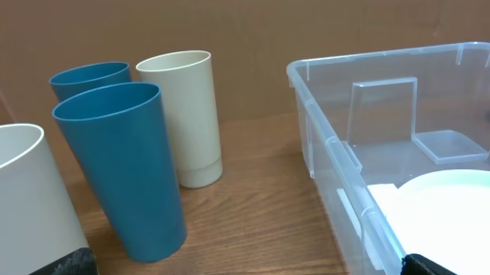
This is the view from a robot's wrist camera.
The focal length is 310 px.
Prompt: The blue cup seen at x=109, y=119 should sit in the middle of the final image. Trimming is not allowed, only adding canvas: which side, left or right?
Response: left

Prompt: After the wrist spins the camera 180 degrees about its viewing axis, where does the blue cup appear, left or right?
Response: right

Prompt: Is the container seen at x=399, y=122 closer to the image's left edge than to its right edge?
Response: no

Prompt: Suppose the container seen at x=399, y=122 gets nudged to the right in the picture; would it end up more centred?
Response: no

